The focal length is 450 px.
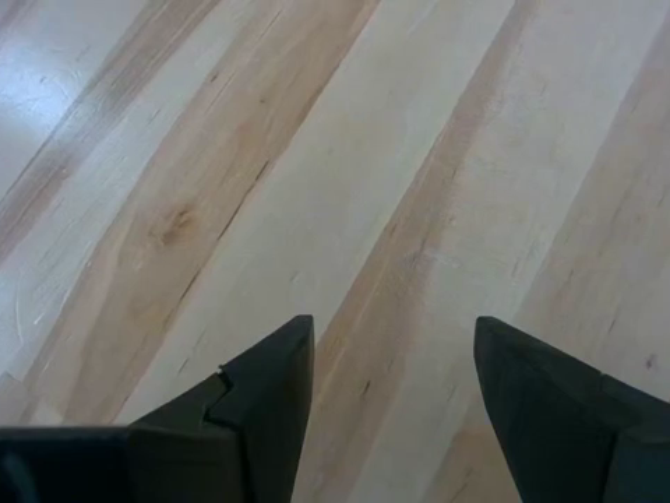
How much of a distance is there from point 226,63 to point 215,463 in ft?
0.495

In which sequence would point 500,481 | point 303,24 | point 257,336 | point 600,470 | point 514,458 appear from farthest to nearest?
1. point 303,24
2. point 257,336
3. point 500,481
4. point 514,458
5. point 600,470

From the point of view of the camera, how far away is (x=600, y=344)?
0.122 m

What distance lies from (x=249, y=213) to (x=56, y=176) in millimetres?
77

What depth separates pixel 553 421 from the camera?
0.070 meters

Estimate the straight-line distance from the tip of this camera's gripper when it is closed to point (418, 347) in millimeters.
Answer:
25

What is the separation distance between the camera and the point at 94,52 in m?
0.180

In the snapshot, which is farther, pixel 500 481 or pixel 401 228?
pixel 401 228

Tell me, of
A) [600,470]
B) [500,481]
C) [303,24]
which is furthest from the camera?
[303,24]

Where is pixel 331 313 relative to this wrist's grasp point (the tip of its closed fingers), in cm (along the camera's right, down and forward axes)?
(-1.6, -0.1, 2.9)

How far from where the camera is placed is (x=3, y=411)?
0.148 metres

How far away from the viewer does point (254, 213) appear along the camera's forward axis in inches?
5.94

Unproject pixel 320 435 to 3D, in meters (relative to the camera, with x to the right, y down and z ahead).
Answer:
(-0.004, 0.053, 0.130)

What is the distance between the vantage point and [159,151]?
0.163m

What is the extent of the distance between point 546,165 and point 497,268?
3.7 cm

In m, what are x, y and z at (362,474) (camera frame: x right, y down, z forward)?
(0.008, 0.062, 0.125)

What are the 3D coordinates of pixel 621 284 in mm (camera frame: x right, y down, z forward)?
(82, 9, 125)

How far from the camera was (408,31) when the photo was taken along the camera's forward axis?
0.517 ft

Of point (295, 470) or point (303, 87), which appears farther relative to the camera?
point (303, 87)

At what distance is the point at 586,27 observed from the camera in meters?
0.146

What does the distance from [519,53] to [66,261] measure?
6.67 inches

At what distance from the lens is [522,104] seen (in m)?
0.144

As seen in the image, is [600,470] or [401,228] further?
[401,228]

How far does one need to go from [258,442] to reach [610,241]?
0.378 ft

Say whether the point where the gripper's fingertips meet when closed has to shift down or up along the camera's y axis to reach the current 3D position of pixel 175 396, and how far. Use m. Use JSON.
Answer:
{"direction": "down", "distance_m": 0.024}

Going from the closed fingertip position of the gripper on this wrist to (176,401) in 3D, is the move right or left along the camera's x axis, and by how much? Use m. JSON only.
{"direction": "left", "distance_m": 0.038}

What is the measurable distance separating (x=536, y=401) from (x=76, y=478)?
6.8cm
